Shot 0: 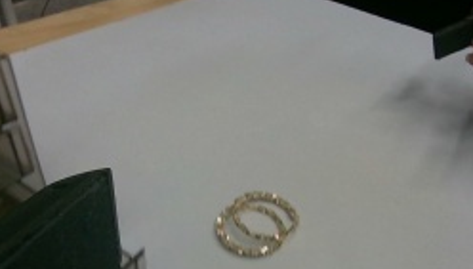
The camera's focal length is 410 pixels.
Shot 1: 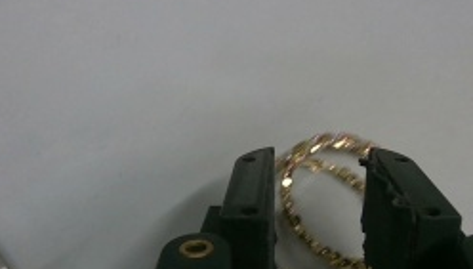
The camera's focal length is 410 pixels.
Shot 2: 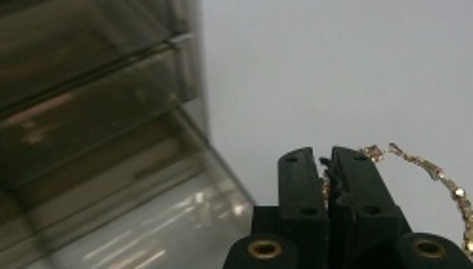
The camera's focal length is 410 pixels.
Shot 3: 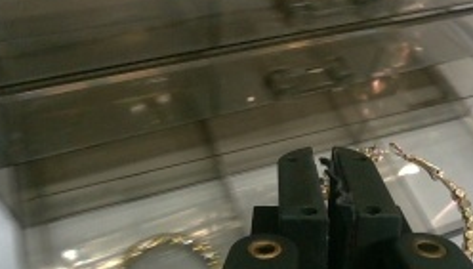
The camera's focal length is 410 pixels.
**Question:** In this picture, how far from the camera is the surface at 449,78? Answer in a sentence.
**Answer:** In camera coordinates, the surface at 449,78 has a depth of 23.2 cm.

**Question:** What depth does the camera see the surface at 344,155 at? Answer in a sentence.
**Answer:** Along the camera's viewing axis, the surface at 344,155 is 10.6 cm out.

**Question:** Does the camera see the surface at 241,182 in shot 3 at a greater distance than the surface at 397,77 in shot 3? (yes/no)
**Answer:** No.

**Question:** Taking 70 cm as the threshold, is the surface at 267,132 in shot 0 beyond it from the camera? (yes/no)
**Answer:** No.

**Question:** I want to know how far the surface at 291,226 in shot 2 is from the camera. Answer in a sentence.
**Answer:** In camera coordinates, the surface at 291,226 in shot 2 has a depth of 7.7 cm.

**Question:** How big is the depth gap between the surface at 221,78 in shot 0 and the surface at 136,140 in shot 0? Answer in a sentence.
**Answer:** The surface at 221,78 in shot 0 sits deeper in the scene than the surface at 136,140 in shot 0, by 8.8 cm.

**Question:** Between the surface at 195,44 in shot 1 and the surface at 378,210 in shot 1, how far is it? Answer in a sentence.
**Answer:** From the surface at 378,210 in shot 1 to the surface at 195,44 in shot 1 it is 9.1 cm.

